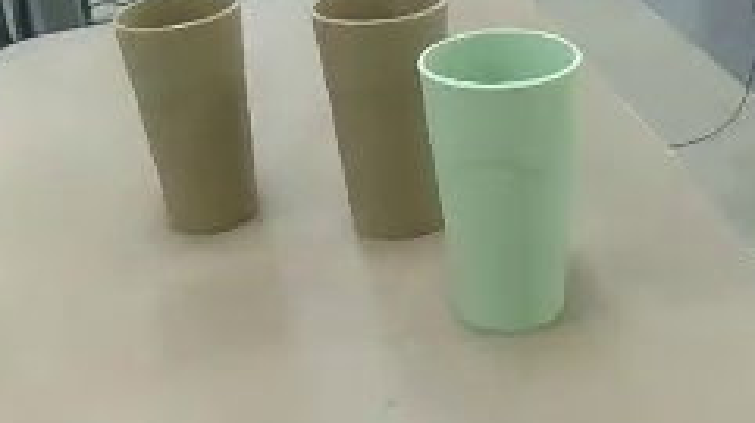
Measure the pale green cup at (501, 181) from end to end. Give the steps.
Physical size ~ 17.3 cm
Edges: (501, 32), (501, 330)
Apparent size = 330 - 32 = 298 px
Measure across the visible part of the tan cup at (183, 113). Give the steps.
Physical size ~ 7.3 cm
Edges: (143, 117), (249, 107)
Apparent size = sqrt((249 - 143)**2 + (117 - 107)**2) = 106 px
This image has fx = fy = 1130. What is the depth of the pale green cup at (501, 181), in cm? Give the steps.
Distance = focal length * physical size / apparent size = 1130 * 17.3 / 298 = 65.6 cm
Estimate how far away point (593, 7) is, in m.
3.872
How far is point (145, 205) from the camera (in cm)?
85.3
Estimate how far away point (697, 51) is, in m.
3.443
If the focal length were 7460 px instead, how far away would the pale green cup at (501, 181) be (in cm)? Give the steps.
Distance = focal length * physical size / apparent size = 7460 * 17.3 / 298 = 433.1 cm
